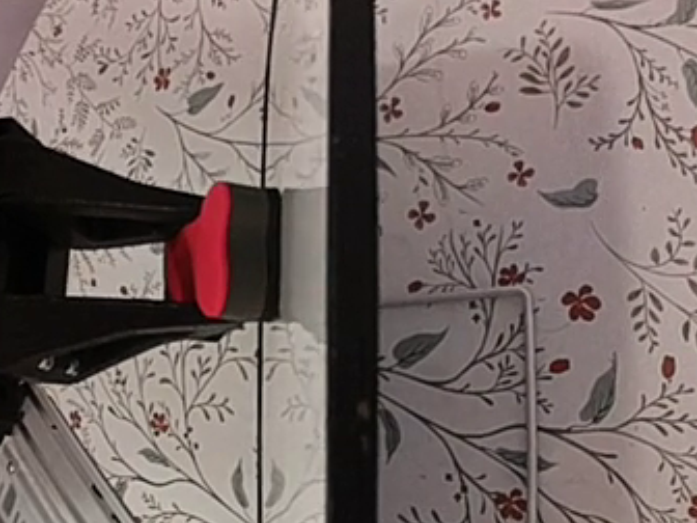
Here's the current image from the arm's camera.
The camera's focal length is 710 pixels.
Query: Could you tell me how far apart point (646, 476) and point (409, 92) really are (centimeters)? Roughly is fine. Digits only.
Result: 22
Query: If I'm looking through this camera, how far away is point (646, 476) (centimeters)? Roughly is fine. Digits only.
Result: 27
Query: Depth order question: does point (534, 169) come after point (210, 274) going away from the camera?
Result: yes
Query: From the camera's point of view, is point (608, 191) more than 62 cm away?
Result: no
Query: For my depth test, please say which of point (490, 449) and point (409, 92) is the farther object.
Result: point (409, 92)
Query: What's the depth of point (449, 270) in this frame (centimeters)? Roughly is fine. Digits only.
Result: 34
Query: How distant is point (608, 191) from point (490, 449) (centimeters)? Roughly is fine. Digits only.
Result: 13
Query: Please compute the straight-line distance between point (449, 270) and point (210, 274). In centimeters, please. Roughly is fine. Digits only.
Result: 17
